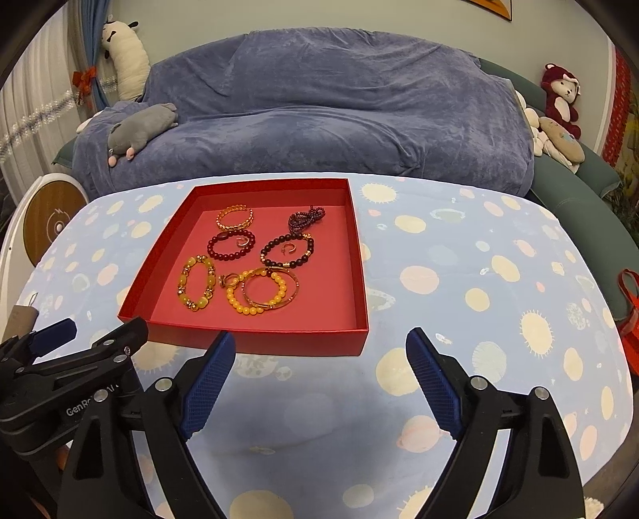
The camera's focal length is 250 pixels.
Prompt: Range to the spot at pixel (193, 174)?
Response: 81.6 cm

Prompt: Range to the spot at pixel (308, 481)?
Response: 14.0 cm

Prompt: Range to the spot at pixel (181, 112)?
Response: 106.3 cm

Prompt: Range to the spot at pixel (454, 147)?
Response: 76.8 cm

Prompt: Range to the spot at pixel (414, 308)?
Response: 24.9 cm

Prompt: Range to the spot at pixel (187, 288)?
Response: 26.7 cm

